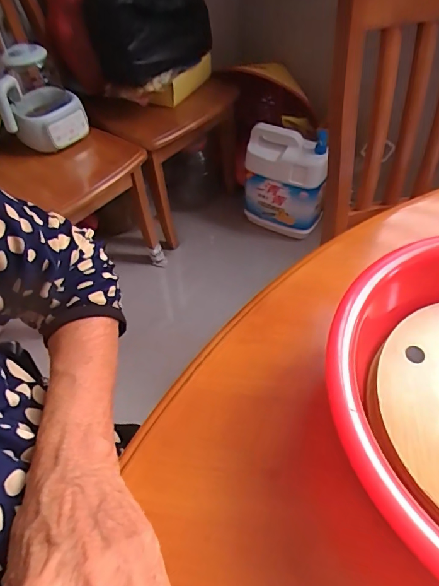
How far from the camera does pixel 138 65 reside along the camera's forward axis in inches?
42.76

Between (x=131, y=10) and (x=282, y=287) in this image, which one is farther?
(x=131, y=10)

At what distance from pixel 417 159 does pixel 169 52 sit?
71.3 centimetres

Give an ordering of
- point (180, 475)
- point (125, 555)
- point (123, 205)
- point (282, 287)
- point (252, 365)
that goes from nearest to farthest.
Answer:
point (125, 555), point (180, 475), point (252, 365), point (282, 287), point (123, 205)

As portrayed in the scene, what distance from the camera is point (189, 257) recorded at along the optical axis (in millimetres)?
1493

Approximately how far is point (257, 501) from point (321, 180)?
108.1cm

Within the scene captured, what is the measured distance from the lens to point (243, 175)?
4.860 feet

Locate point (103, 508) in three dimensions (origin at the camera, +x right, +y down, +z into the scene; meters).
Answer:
(-0.064, 0.118, 0.229)

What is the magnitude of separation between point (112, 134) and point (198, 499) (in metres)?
1.080

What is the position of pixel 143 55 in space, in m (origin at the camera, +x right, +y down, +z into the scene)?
(-0.200, -0.628, 1.065)

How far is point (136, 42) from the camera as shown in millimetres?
1061

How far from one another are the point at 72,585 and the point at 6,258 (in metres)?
0.195

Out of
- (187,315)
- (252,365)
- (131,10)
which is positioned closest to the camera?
(252,365)

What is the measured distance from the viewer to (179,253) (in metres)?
1.490

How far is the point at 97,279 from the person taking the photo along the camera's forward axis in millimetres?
340

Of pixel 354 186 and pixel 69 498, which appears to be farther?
pixel 354 186

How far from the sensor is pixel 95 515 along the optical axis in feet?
0.736

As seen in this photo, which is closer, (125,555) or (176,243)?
(125,555)

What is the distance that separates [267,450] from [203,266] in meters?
1.223

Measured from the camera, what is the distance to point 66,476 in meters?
0.241

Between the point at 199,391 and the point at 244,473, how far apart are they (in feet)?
0.214

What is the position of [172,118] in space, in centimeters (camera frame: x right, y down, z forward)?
(-14.4, -53.8, 125.0)

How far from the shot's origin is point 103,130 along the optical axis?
3.747ft
